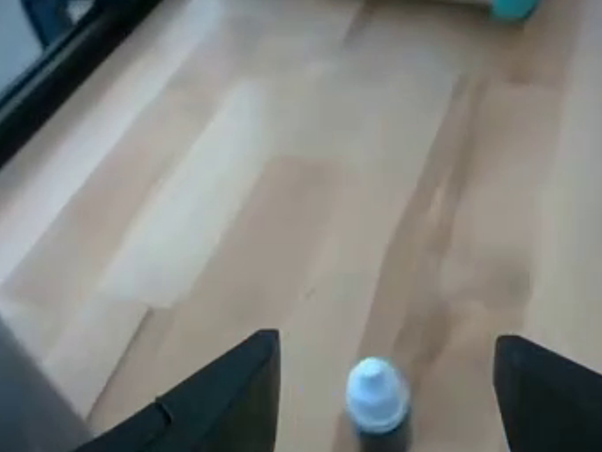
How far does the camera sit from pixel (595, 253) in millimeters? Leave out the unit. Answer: 221
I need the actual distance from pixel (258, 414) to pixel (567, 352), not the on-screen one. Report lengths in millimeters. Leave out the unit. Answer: 151
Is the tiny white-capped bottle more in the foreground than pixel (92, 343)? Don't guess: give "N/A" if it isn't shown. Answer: yes
